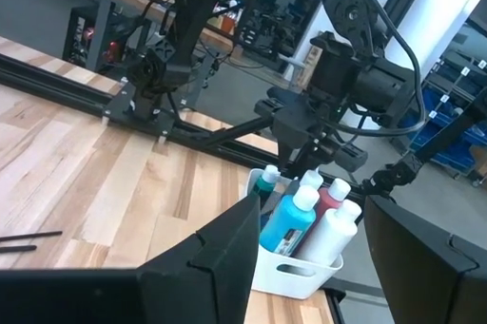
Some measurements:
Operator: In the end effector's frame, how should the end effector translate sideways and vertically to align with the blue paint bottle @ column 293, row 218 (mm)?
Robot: 7 mm left, 146 mm down.
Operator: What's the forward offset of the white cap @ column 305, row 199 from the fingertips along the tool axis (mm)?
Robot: Approximately 245 mm.
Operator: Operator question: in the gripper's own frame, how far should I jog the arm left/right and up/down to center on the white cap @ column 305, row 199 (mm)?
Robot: 8 mm right, 125 mm down.
